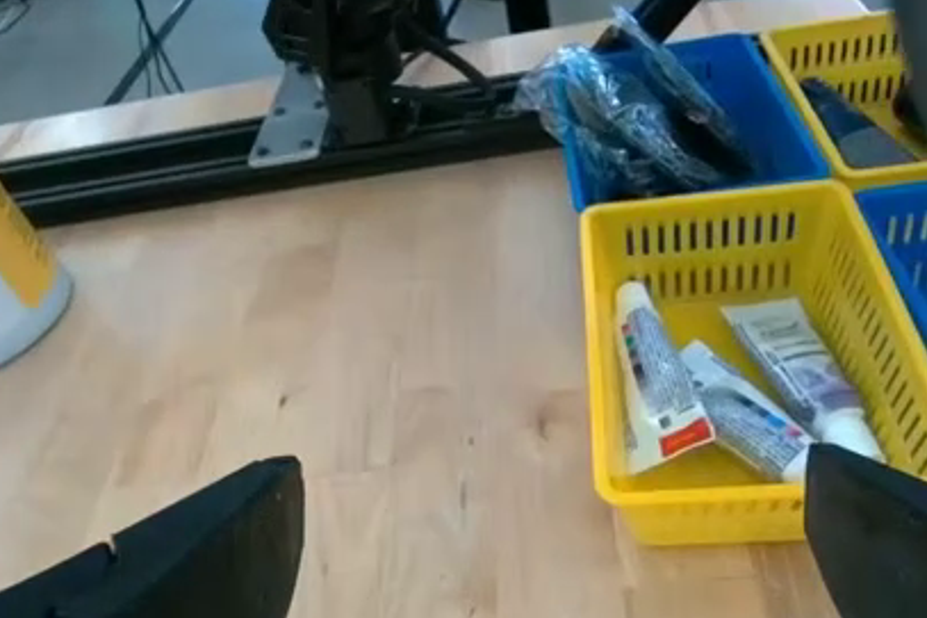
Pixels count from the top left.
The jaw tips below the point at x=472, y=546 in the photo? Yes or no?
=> no
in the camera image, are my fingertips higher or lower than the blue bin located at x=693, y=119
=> lower
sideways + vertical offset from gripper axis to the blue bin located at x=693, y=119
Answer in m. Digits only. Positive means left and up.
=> -0.097, 0.034
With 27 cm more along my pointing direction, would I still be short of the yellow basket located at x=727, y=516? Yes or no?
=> no
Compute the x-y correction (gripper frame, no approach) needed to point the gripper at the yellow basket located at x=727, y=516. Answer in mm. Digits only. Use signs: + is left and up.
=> -70, -80
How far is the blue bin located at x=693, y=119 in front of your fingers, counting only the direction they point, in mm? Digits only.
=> 295
